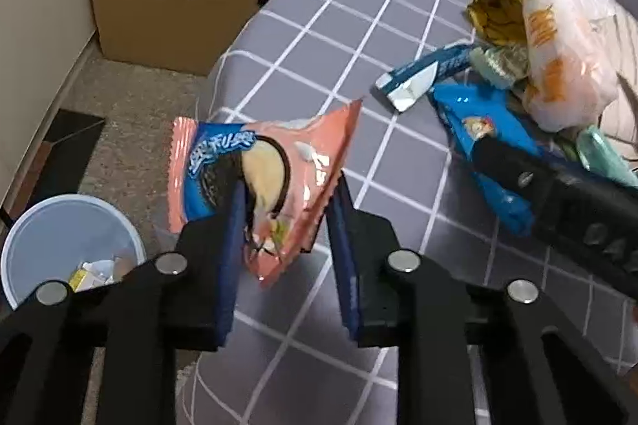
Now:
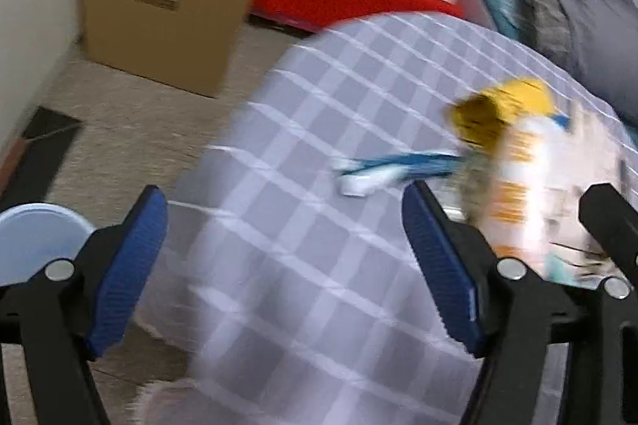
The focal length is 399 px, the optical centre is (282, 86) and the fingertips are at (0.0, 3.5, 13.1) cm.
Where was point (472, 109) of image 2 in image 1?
[490, 10]
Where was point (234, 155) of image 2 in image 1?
[247, 56]
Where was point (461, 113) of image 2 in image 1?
[479, 13]
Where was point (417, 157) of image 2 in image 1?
[446, 52]
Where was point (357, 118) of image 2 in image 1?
[378, 23]
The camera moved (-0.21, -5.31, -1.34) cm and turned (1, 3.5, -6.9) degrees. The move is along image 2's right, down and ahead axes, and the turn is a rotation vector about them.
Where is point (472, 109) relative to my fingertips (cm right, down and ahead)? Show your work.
Match in image 1: (490, 10)
Lens distortion: too large to triangulate
Depth by eye ≈ 28.8 cm
Right of the camera ≈ 14.9 cm
Down from the camera ≈ 1.8 cm
From the fingertips = (right, down, depth) − fingertips = (14.9, 1.8, 28.8) − (0.0, 3.5, 13.1) = (14.9, -1.7, 15.7) cm
Between the fingers? no
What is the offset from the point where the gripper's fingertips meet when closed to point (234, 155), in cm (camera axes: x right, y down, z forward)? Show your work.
Match in image 1: (247, 56)
Lens distortion: small
Without the rotation = (247, 56) rotated by (-1, -3.5, 6.9) degrees = (226, 57)
Shift in y = 57 − 155 = -98 px
Pixels from centre = 57 − 86 = -29 px
Depth = (focal length × move down − pixels from centre × move ahead) ÷ shift = (399 × (-5.31) − (-29) × (-1.34)) ÷ (-98) = (-2118.69 − 38.86) ÷ (-98) = -2157.55 ÷ (-98) = 22.0 cm
Right of the camera = (x − centre x) × depth ÷ focal length = (234 − 282) × 22.0 ÷ 399 = -2.6 cm
Down from the camera = (y − centre y) × depth ÷ focal length = (155 − 86) × 22.0 ÷ 399 = 3.8 cm
From the fingertips = (right, down, depth) − fingertips = (-2.6, 3.8, 22.0) − (0.0, 3.5, 13.1) = (-2.6, 0.3, 8.9) cm
Between the fingers? no
